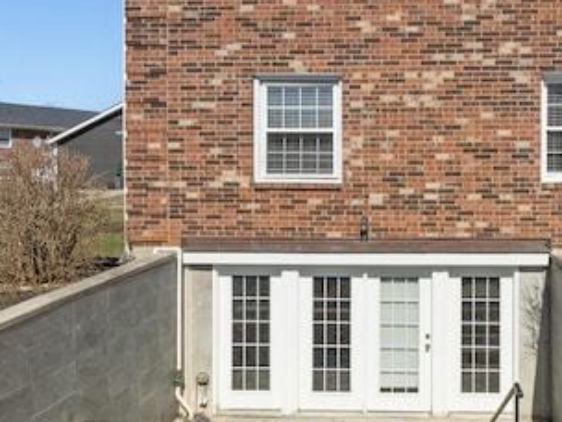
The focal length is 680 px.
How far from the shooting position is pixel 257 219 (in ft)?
30.8

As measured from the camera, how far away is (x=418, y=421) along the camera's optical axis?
8.64m

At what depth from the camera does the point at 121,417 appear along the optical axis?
8.10 meters

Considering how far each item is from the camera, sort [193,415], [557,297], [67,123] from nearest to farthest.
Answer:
[557,297], [193,415], [67,123]

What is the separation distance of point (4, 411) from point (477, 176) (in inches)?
230

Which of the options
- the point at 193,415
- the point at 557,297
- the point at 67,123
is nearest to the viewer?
the point at 557,297

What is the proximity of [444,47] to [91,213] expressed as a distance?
4.90m

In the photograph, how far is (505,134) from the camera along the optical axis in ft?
28.2

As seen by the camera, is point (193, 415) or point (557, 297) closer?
point (557, 297)

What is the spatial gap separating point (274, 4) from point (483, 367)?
560 centimetres

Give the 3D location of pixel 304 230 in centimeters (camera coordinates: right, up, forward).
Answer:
(34, -26, 927)

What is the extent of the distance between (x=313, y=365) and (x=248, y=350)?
0.90 m

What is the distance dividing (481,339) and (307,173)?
10.6ft

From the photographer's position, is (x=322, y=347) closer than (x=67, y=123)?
Yes

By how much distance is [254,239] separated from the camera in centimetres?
937

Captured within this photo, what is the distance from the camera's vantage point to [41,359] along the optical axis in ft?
21.7

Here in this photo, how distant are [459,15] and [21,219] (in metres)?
5.85

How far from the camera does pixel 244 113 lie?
9.34 m

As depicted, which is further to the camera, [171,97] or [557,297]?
[171,97]

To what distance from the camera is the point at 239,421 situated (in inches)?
355

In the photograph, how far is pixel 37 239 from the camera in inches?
328

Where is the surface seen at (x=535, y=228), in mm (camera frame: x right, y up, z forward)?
(3362, -241, 8599)

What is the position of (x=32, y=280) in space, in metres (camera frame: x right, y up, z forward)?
(-2.71, -0.76, 8.28)
